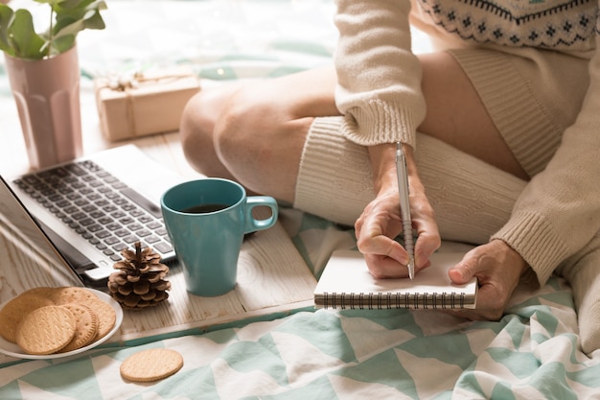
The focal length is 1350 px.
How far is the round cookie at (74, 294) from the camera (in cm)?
138.6
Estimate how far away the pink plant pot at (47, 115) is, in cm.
169.5
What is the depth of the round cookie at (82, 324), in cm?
133.3
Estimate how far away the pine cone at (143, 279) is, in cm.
140.0
